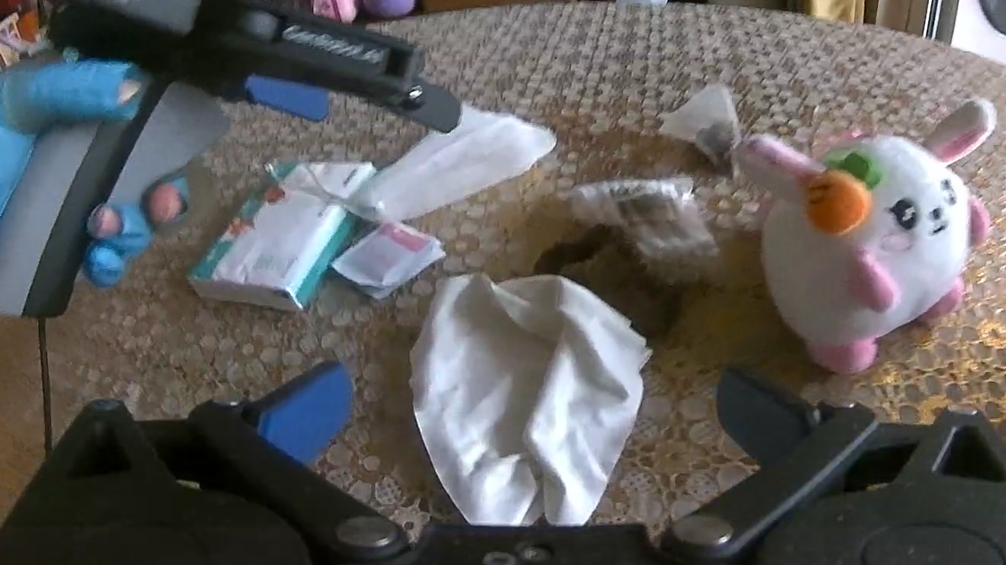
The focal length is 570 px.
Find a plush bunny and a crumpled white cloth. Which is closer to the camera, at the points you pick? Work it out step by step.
Plush bunny: pixel (868, 234), depth: about 18.5 cm
Crumpled white cloth: pixel (527, 386), depth: about 22.8 cm
Compare the depths: 18.5 < 22.8
Answer: plush bunny
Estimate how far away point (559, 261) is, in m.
0.279
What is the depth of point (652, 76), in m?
0.451
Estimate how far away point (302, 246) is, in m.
0.299
